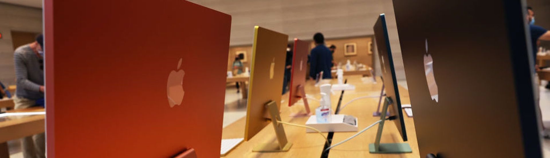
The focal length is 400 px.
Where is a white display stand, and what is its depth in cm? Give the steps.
Pixel: (331, 125)
Edge pixels: (306, 124), (358, 124)
Apparent size = 358 − 306 = 52 px
Physical size ≈ 23.3 cm
Distance from the camera = focal length × physical size ÷ apparent size = 400 × 23.3 ÷ 52 = 179.2 cm
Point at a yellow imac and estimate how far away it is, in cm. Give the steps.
Pixel: (266, 89)
Edge pixels: (265, 151), (267, 29)
Apparent size = √((267 − 265)² + (151 − 29)²) = 122 px
Physical size ≈ 47.7 cm
Distance from the camera = focal length × physical size ÷ apparent size = 400 × 47.7 ÷ 122 = 156.4 cm
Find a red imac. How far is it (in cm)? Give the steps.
Pixel: (299, 76)
Edge pixels: (298, 115), (300, 40)
Apparent size = √((300 − 298)² + (115 − 40)²) = 75 px
Physical size ≈ 42.8 cm
Distance from the camera = focal length × physical size ÷ apparent size = 400 × 42.8 ÷ 75 = 228.3 cm
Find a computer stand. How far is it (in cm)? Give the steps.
Pixel: (387, 146)
Edge pixels: (385, 97), (390, 153)
Apparent size = √((390 − 385)² + (153 − 97)²) = 56 px
Physical size ≈ 20.3 cm
Distance from the camera = focal length × physical size ÷ apparent size = 400 × 20.3 ÷ 56 = 145.0 cm
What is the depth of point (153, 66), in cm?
81.6
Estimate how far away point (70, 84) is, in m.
0.652
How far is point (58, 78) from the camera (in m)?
0.634
